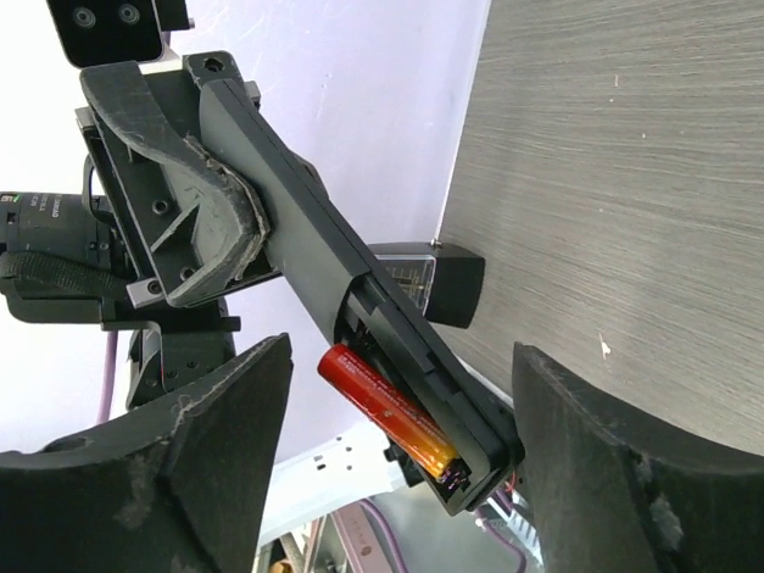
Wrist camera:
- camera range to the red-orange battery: 131 mm
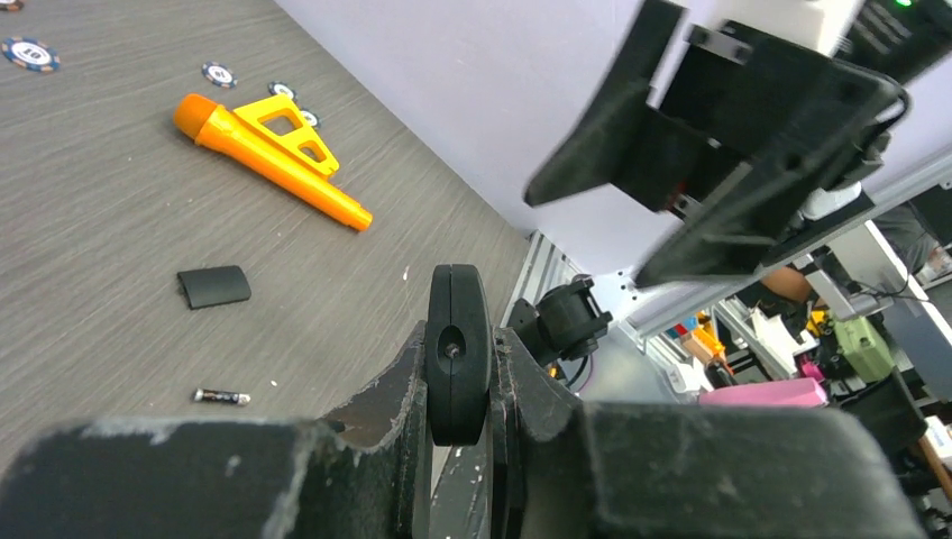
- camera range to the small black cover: 448 mm
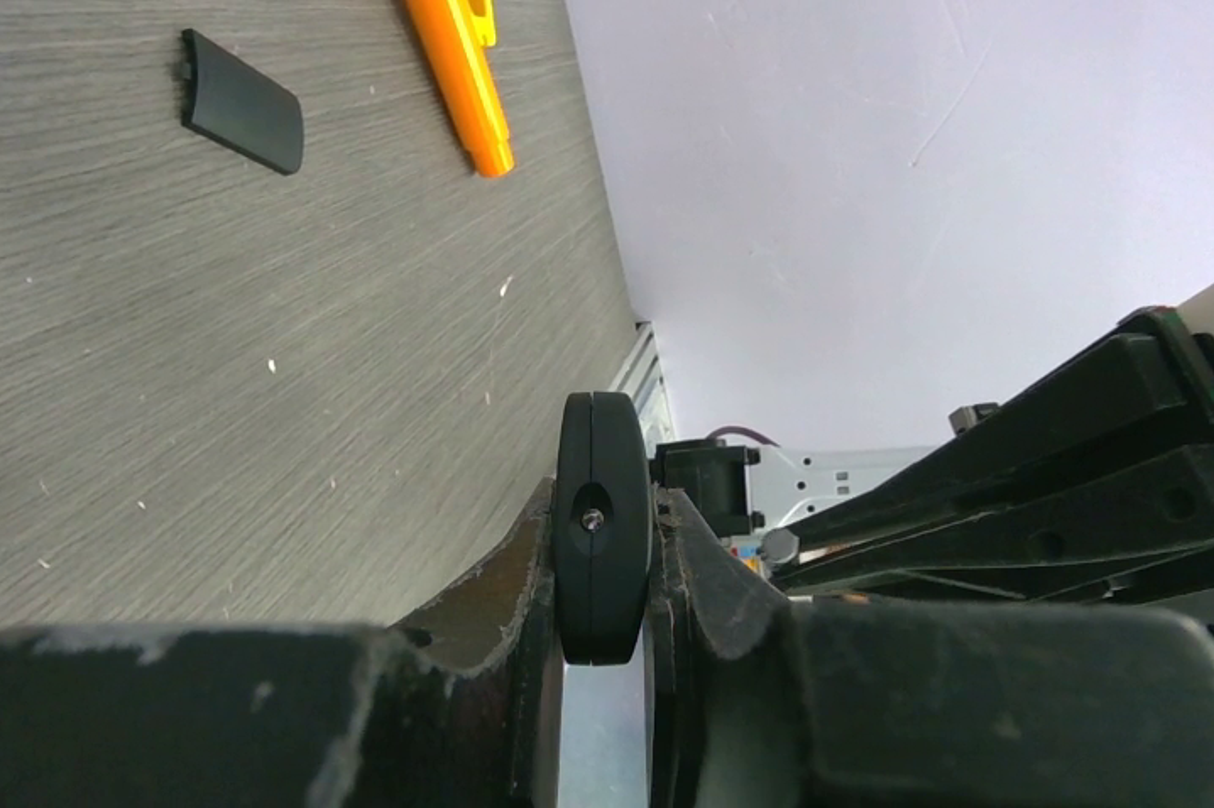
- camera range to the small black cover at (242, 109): 296 mm
